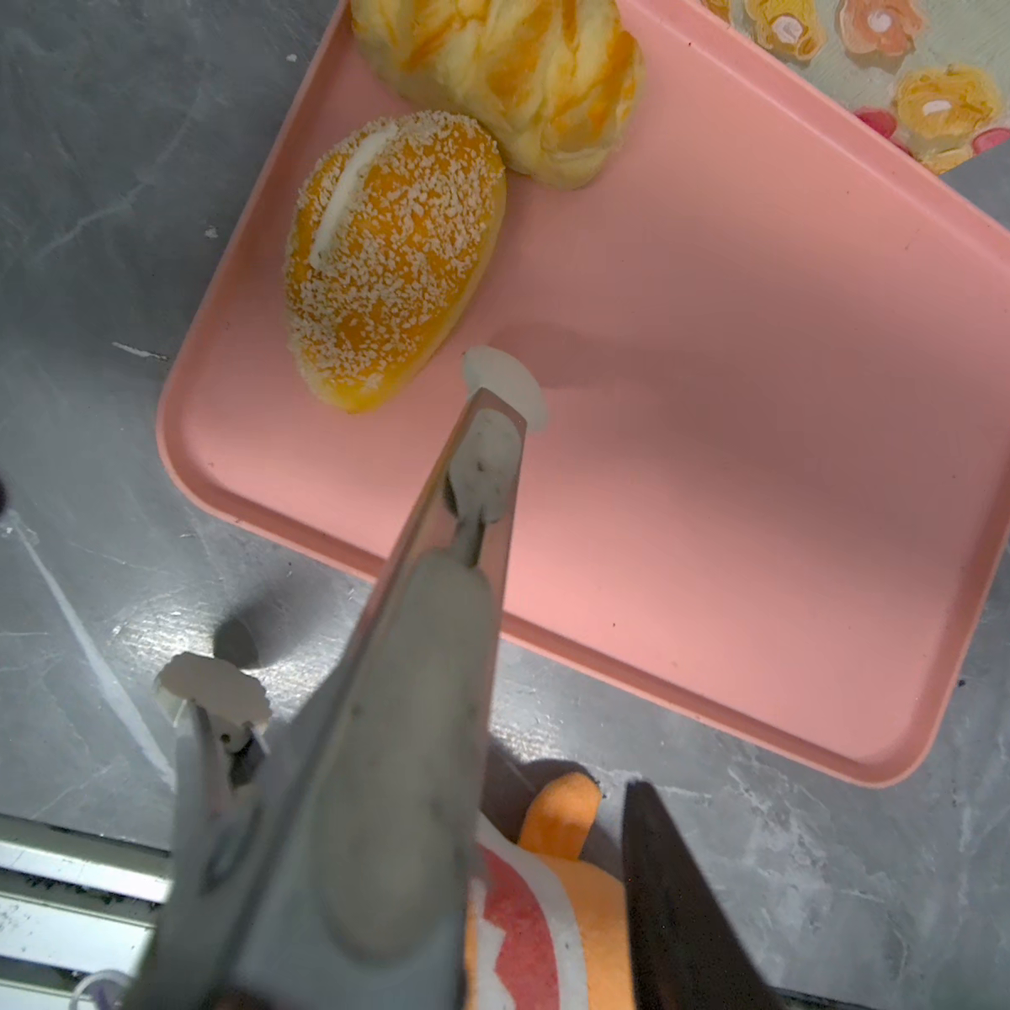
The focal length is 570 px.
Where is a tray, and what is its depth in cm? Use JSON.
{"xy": [796, 342], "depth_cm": 27.6}
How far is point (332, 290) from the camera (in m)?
0.188
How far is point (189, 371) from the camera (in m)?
0.218
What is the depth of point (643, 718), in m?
0.270
